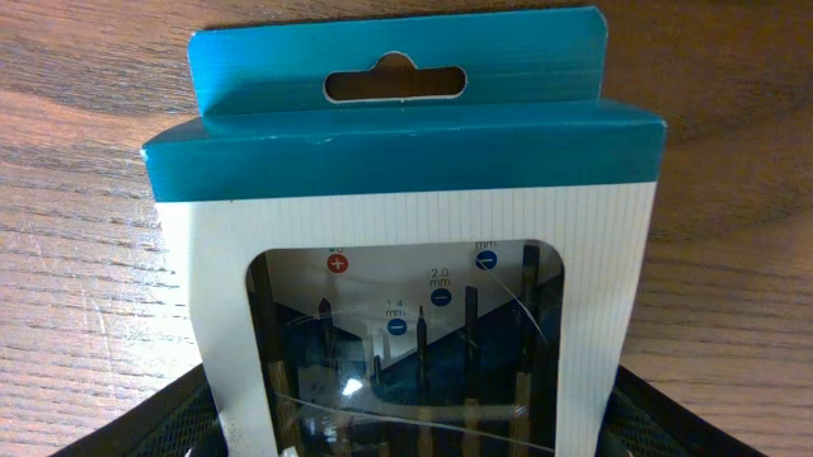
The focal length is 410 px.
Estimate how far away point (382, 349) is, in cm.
7.9
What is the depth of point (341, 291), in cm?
7.6
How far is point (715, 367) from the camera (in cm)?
9.8
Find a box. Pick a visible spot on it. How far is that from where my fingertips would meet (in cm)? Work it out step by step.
Where the fingertips would meet: pixel (401, 378), depth ≈ 9.5 cm
Box: pixel (404, 234), depth ≈ 6.3 cm
Forward = object depth − fingertip depth = 6.3 − 9.5 = -3.2 cm
Right of the fingertips ≈ 0.0 cm
Down from the fingertips ≈ -3.4 cm
Distance = √(forward² + right² + down²) = √((-3.2)² + 0.0² + (-3.4)²) = 4.7 cm
